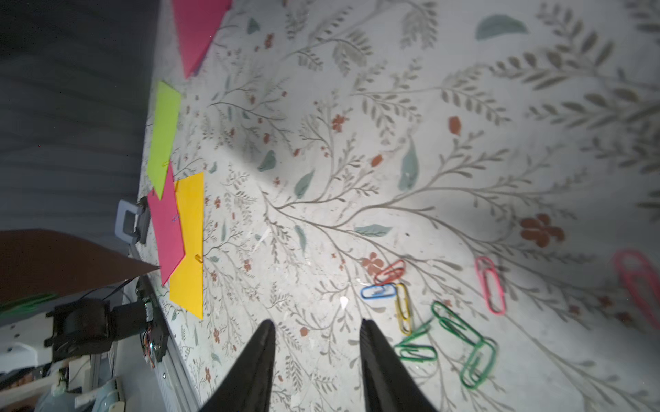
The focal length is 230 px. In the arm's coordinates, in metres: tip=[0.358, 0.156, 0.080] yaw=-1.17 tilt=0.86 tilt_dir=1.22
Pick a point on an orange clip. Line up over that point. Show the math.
Orange clip: pixel (197, 258)
Where the gripper would land: (394, 292)
Gap right in the image ≈ -0.312 m
Gap up in the image ≈ -0.010 m, ignoring height (the point only appears above the landing spot because of the viewpoint)
Image right, in the arm's axes = (cos(yaw), sin(yaw)) = (cos(-1.17), sin(-1.17)) = (0.390, -0.921)
Image up, in the arm's axes = (-sin(yaw), cos(yaw)) = (0.921, 0.390)
Move = gap right * image right + gap up * image up = -0.312 * (0.390, -0.921) + (-0.010) * (0.921, 0.390) = (-0.131, 0.283) m
Target = tip + move = (0.358, 0.156) + (-0.131, 0.283) = (0.227, 0.439) m
Length of the move = sqrt((-0.131)^2 + 0.283^2) = 0.312 m
Lined up to begin with (within 0.02 m)? 0.312 >= 0.02, so no
